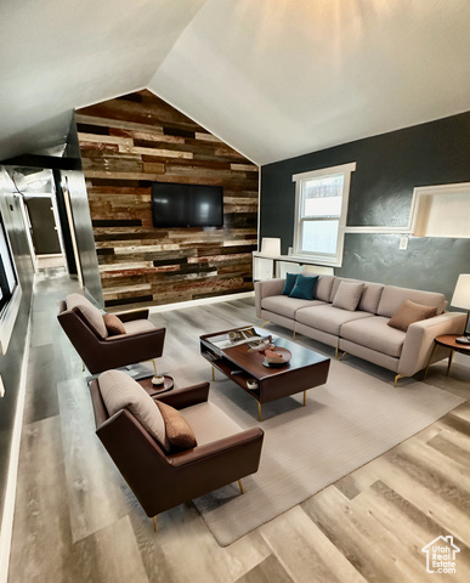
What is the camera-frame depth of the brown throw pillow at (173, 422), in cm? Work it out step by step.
Opposite edges: (155, 399), (179, 452)
Physical span across the line of sight ~ 27.9 cm
Span in the image = sqrt((179 - 155)**2 + (452 - 399)**2) = 58 px
Focal length ~ 280 px
Distance from the camera = focal length * physical span / span in the image = 280 * 27.9 / 58 = 134.7 cm
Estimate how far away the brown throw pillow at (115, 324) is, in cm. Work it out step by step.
Opposite edges: (110, 313), (118, 335)
Physical span across the line of sight ~ 23.9 cm
Span in the image = sqrt((118 - 110)**2 + (335 - 313)**2) = 23 px
Distance from the camera = focal length * physical span / span in the image = 280 * 23.9 / 23 = 291.0 cm
